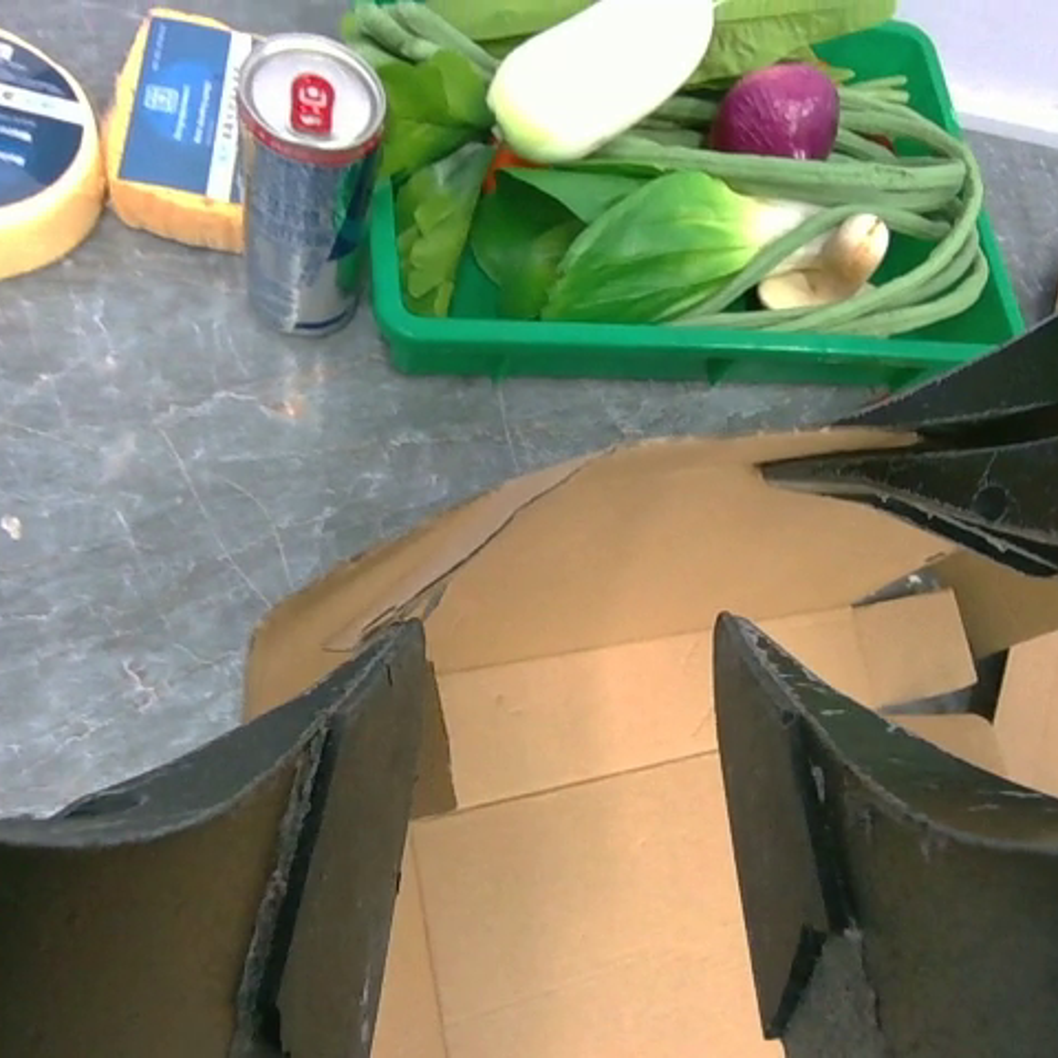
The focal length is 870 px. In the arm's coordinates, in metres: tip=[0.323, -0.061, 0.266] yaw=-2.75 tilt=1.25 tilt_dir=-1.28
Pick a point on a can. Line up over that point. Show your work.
Can: at (309, 93)
Spot straight below the gripper: (402, 779)
Error right in the image ≈ -0.064 m
Error up in the image ≈ 0.225 m
Image right, in the arm's axes = (cos(yaw), sin(yaw)) = (cos(-2.75), sin(-2.75)) = (-0.924, -0.382)
Image up, in the arm's axes = (-sin(yaw), cos(yaw)) = (0.382, -0.924)
Move = error right × image right + error up × image up = -0.064 × (-0.924, -0.382) + 0.225 × (0.382, -0.924) = (0.145, -0.183) m
Goal = tip + move = (0.323, -0.061) + (0.145, -0.183) = (0.468, -0.244) m
Length of the move = √(0.145² + (-0.183)²) = 0.233 m
Lined up already (within 0.02 m)? 0.233 ≥ 0.02, so no
